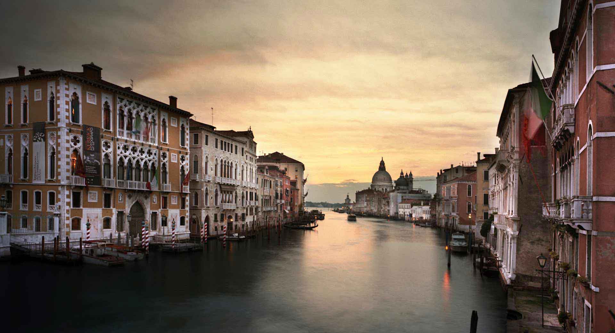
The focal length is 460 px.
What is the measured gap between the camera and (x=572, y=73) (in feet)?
40.4

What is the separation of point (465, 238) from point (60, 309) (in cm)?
3868

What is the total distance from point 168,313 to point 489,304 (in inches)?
524

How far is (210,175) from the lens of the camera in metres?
44.4

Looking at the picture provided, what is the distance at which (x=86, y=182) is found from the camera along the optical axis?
1169 inches

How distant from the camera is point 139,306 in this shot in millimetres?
18219

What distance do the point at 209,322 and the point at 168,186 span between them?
22.8m

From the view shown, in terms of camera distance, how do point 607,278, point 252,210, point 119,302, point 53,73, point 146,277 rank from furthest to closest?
point 252,210 → point 53,73 → point 146,277 → point 119,302 → point 607,278

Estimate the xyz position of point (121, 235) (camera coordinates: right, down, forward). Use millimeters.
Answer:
(-13254, 4954, 32906)

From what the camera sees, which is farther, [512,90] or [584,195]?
[512,90]

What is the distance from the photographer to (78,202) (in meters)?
29.5

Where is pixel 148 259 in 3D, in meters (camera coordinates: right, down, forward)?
(-10.26, 6.02, 29.80)

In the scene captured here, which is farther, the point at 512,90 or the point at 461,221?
the point at 461,221

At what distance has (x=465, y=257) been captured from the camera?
122 feet

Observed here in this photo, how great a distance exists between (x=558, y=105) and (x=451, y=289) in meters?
11.9

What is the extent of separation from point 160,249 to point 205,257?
4.75m

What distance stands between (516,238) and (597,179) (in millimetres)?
10963

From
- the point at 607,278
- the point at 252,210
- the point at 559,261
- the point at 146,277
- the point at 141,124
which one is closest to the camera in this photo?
the point at 607,278

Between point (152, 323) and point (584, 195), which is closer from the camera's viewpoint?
point (584, 195)

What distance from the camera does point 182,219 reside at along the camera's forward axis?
39.7 m

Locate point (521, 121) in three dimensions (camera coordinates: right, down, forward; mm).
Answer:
(9276, -1967, 19969)

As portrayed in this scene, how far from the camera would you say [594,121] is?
30.7ft

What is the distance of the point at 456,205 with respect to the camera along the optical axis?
61.3 m
